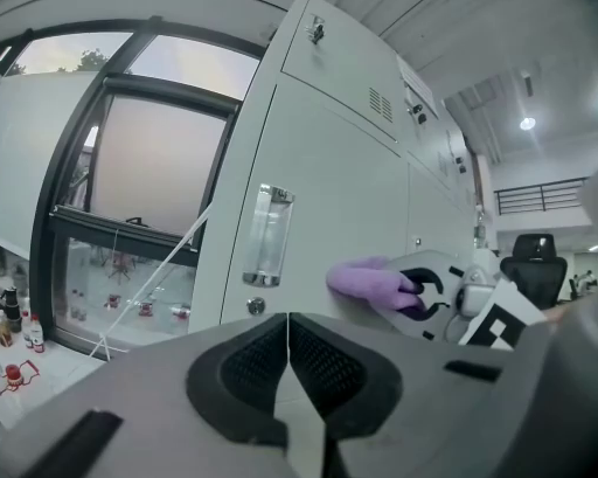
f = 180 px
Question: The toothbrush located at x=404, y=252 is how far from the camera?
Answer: I'd need a view that shows the toothbrush, and this one doesn't.

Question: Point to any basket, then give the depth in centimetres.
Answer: No basket in view, so I can't say.

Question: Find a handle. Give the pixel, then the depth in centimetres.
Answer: x=269, y=234, 18.4 cm

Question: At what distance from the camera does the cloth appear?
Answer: 17.0 cm

